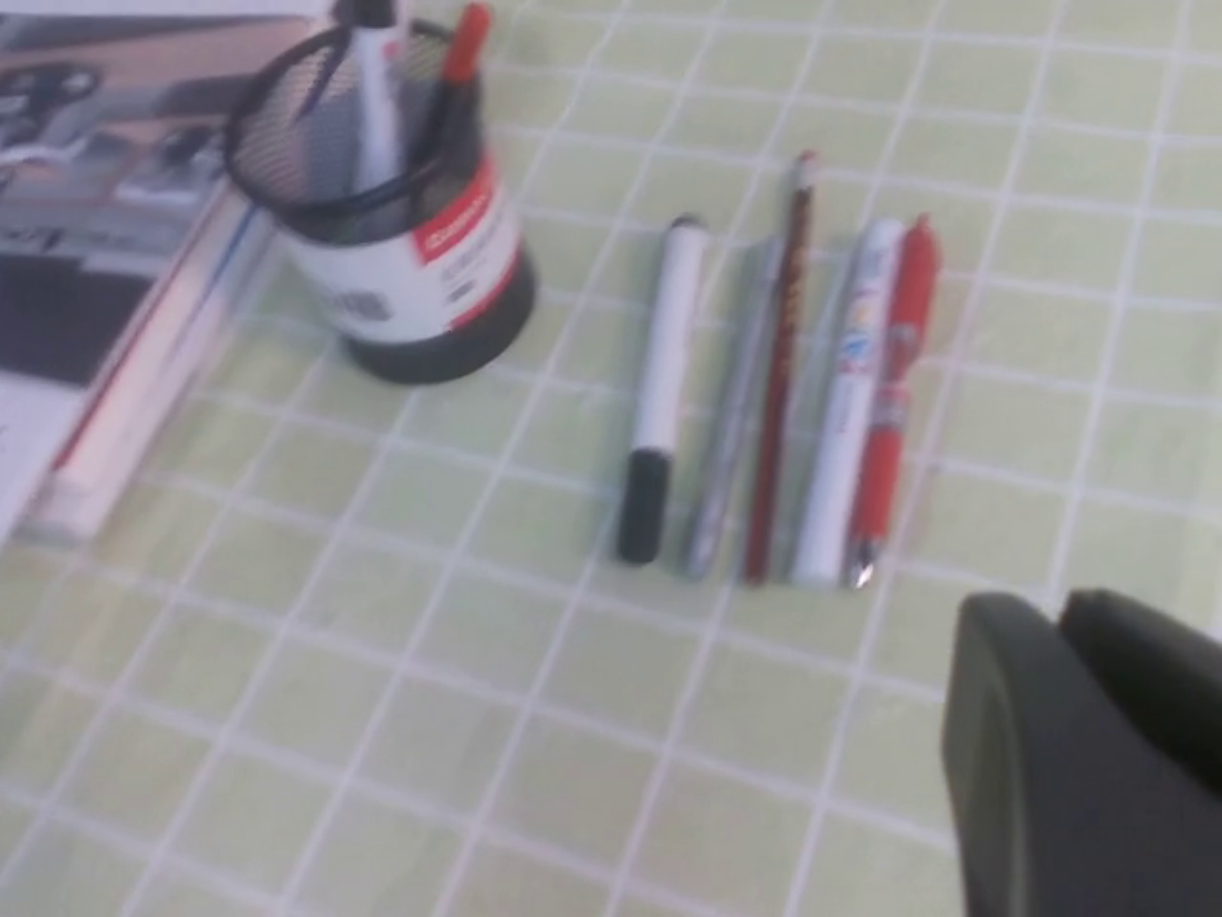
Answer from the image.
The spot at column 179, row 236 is 6.8 cm above the work surface.
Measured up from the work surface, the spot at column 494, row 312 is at 2.2 cm.
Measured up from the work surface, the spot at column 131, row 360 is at 5.3 cm.
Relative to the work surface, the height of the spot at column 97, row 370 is 6.3 cm.
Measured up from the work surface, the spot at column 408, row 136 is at 9.2 cm.
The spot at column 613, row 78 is 0.0 cm above the work surface.
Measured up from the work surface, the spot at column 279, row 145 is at 8.6 cm.
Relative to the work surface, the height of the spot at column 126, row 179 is 6.9 cm.
